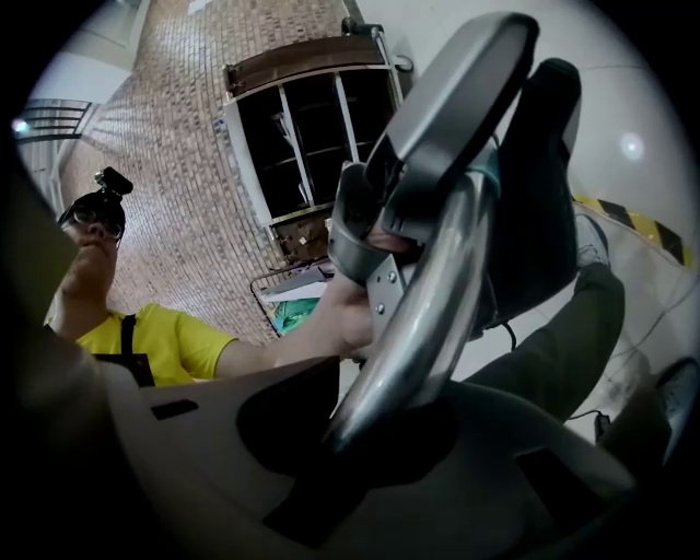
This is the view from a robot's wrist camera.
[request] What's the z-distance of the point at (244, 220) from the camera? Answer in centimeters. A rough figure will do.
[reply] 117 cm
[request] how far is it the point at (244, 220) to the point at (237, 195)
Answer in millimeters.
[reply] 209 mm
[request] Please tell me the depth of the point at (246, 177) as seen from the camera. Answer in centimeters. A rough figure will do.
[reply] 68 cm
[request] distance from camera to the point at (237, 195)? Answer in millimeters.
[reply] 1075 mm
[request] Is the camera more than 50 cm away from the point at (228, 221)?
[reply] Yes
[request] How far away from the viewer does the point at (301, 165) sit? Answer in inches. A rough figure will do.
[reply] 29 in
